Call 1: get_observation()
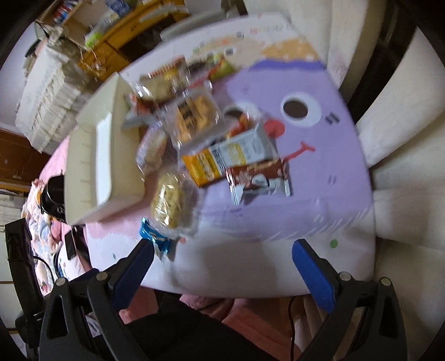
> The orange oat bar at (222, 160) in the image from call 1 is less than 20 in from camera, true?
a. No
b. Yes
b
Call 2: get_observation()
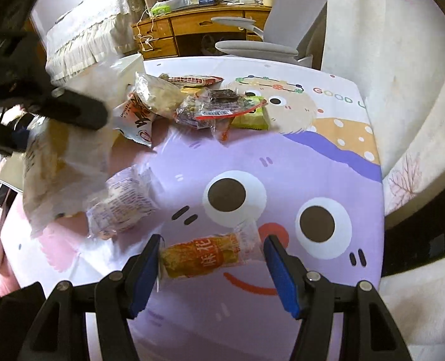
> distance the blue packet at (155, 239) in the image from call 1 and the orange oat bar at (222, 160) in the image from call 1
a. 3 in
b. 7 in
b
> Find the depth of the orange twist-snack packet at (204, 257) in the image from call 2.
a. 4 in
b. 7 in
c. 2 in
a
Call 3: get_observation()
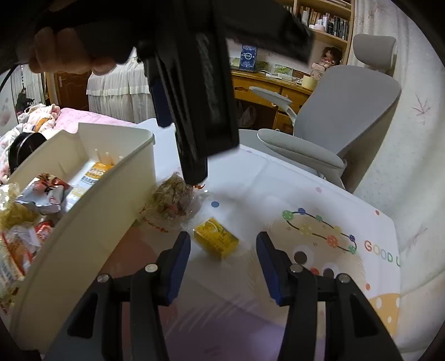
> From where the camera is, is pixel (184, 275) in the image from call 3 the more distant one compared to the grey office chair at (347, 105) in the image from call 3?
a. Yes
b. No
b
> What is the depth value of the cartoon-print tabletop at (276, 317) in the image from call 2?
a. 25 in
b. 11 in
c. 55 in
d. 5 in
d
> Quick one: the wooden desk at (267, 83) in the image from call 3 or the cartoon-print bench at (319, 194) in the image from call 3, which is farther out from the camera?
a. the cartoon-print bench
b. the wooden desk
b
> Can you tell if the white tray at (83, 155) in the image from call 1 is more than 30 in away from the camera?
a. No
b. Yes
a
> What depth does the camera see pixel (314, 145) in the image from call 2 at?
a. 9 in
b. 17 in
a
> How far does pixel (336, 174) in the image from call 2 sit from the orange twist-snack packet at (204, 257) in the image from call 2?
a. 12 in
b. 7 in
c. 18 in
b
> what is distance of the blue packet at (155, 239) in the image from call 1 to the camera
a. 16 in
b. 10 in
b
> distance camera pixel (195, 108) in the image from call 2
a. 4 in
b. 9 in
b
